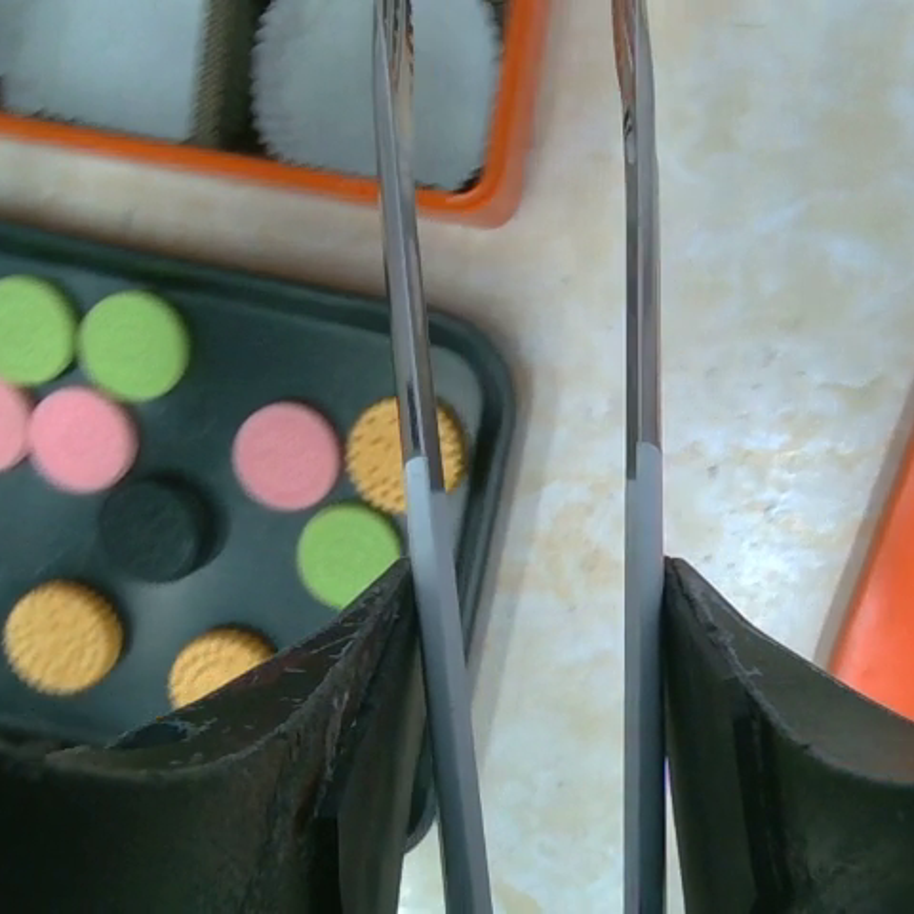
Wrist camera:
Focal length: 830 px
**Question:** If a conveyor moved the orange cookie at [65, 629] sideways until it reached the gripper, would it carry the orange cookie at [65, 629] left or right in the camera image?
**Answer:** right

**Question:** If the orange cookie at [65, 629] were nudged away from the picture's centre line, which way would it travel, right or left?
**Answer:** left

